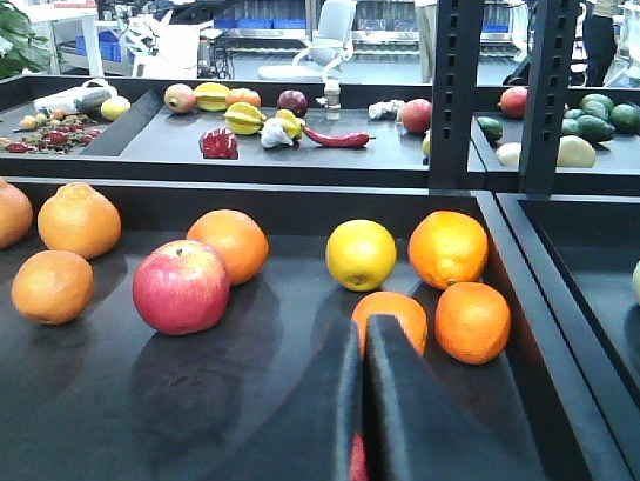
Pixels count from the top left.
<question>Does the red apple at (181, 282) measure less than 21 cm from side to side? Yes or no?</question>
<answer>Yes</answer>
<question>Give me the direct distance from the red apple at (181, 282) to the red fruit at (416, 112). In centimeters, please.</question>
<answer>87.7 cm</answer>
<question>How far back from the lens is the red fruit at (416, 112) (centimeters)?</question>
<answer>133.4 cm</answer>
